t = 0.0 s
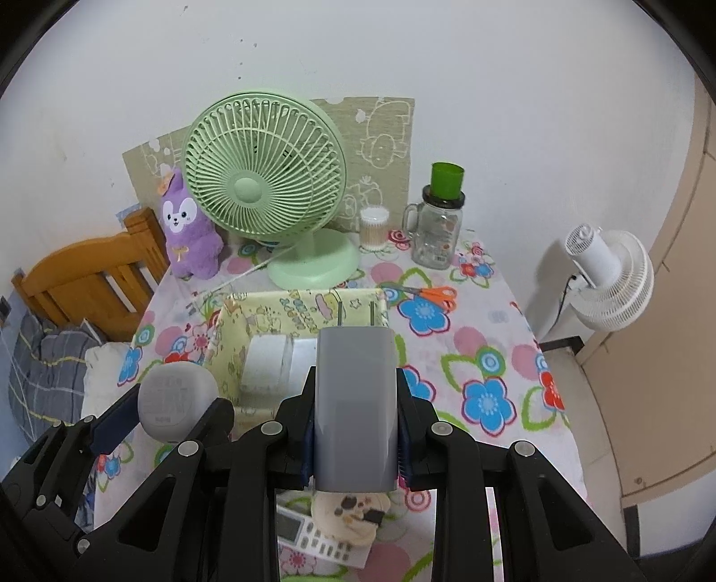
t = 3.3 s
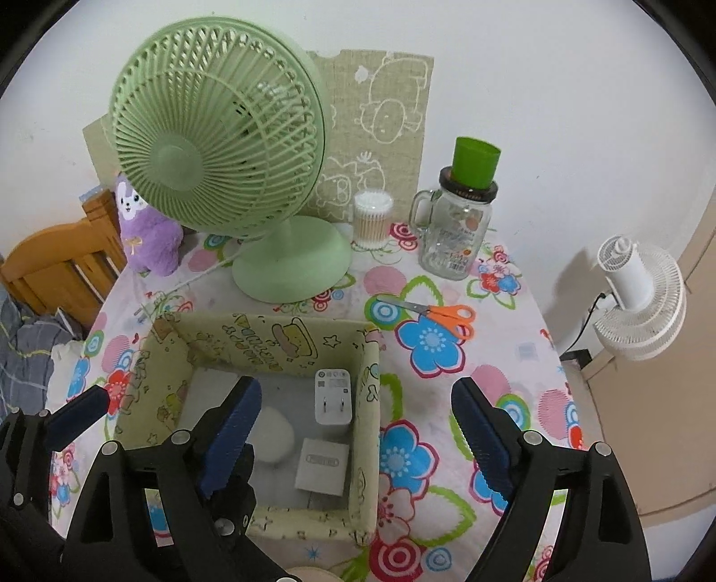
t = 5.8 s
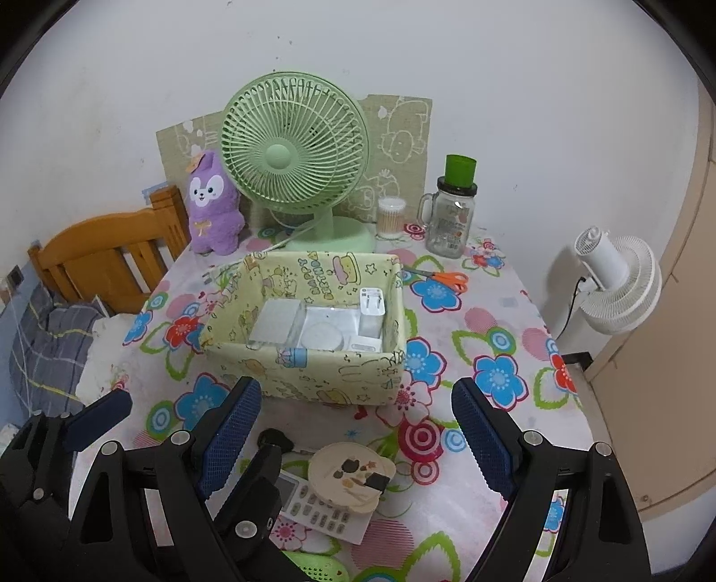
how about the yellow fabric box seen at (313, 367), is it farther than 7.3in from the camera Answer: yes
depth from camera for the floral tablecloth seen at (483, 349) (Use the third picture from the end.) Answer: approx. 14.7in
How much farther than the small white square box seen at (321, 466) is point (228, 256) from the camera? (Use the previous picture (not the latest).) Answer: approx. 8.1in
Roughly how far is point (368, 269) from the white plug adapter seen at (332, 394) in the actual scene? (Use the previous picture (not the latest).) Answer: approx. 8.4in
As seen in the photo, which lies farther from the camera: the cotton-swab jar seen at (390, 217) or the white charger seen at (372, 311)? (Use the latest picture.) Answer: the cotton-swab jar
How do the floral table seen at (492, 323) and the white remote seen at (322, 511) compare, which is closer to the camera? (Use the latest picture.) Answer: the white remote
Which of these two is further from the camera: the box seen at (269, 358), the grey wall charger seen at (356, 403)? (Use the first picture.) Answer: the box
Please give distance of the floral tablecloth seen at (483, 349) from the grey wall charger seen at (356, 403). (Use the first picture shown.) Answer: approx. 13.6in
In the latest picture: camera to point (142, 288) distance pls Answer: approx. 28.1in
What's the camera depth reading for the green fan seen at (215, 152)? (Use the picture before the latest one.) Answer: approx. 5.9in
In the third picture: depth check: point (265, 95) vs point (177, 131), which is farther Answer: point (177, 131)
